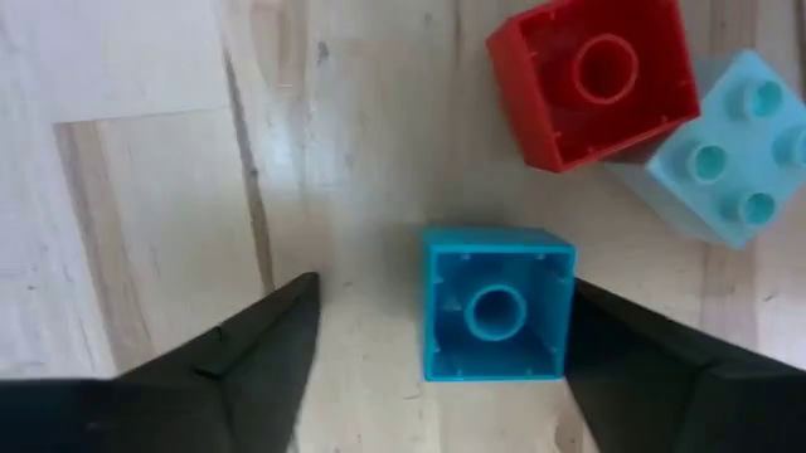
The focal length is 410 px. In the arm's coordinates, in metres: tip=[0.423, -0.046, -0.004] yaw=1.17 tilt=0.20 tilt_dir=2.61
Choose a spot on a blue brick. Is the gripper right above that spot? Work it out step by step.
Blue brick: pixel (494, 306)
Going straight down, the gripper lands at: (441, 294)
Offset right in the image ≈ 0.010 m
Offset up in the image ≈ 0.003 m
Image right, in the arm's axes = (cos(yaw), sin(yaw)) = (cos(1.17), sin(1.17)) = (0.390, 0.921)
Image up, in the arm's axes = (-sin(yaw), cos(yaw)) = (-0.921, 0.390)
Move = offset right × image right + offset up × image up = 0.010 × (0.390, 0.921) + 0.003 × (-0.921, 0.390) = (0.001, 0.010) m
New position = tip + move = (0.423, -0.046) + (0.001, 0.010) = (0.424, -0.036) m
Length of the move = √(0.001² + 0.010²) = 0.010 m
Lined up (within 0.02 m)? 0.010 < 0.02, so yes
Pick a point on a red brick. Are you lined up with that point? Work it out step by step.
Red brick: pixel (592, 78)
Going straight down, the gripper lands at: (441, 294)
Offset right in the image ≈ 0.029 m
Offset up in the image ≈ 0.052 m
Image right, in the arm's axes = (cos(yaw), sin(yaw)) = (cos(1.17), sin(1.17)) = (0.390, 0.921)
Image up, in the arm's axes = (-sin(yaw), cos(yaw)) = (-0.921, 0.390)
Move = offset right × image right + offset up × image up = 0.029 × (0.390, 0.921) + 0.052 × (-0.921, 0.390) = (-0.037, 0.047) m
New position = tip + move = (0.423, -0.046) + (-0.037, 0.047) = (0.386, 0.001) m
Length of the move = √((-0.037)² + 0.047²) = 0.060 m
Lined up (within 0.02 m)? 0.060 ≥ 0.02, so no
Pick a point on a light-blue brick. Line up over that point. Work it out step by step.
Light-blue brick: pixel (720, 151)
Going straight down, the gripper lands at: (441, 294)
Offset right in the image ≈ 0.057 m
Offset up in the image ≈ 0.037 m
Image right, in the arm's axes = (cos(yaw), sin(yaw)) = (cos(1.17), sin(1.17)) = (0.390, 0.921)
Image up, in the arm's axes = (-sin(yaw), cos(yaw)) = (-0.921, 0.390)
Move = offset right × image right + offset up × image up = 0.057 × (0.390, 0.921) + 0.037 × (-0.921, 0.390) = (-0.012, 0.067) m
New position = tip + move = (0.423, -0.046) + (-0.012, 0.067) = (0.411, 0.021) m
Length of the move = √((-0.012)² + 0.067²) = 0.068 m
Lined up to begin with (within 0.02 m)? 0.068 ≥ 0.02, so no
